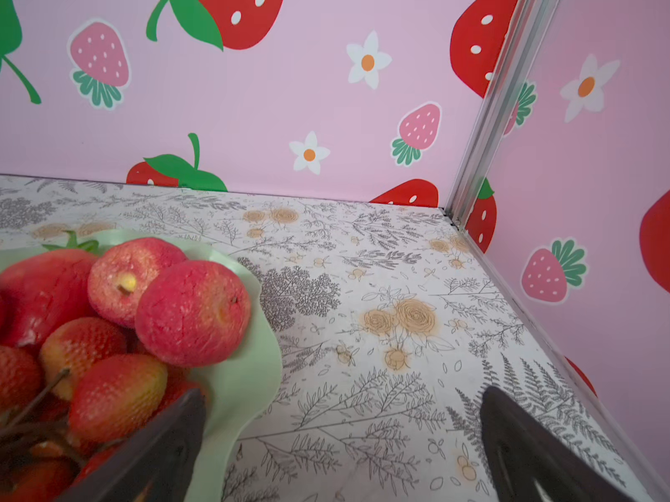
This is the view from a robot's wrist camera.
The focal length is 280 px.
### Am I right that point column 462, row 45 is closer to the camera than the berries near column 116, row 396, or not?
No.

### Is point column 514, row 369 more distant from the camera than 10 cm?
Yes.

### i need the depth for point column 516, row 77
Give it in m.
0.386 m.

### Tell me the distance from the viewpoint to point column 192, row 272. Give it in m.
0.150 m.

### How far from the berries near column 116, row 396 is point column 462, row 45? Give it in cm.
50.2 cm.

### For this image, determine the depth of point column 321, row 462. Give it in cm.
18.1 cm.

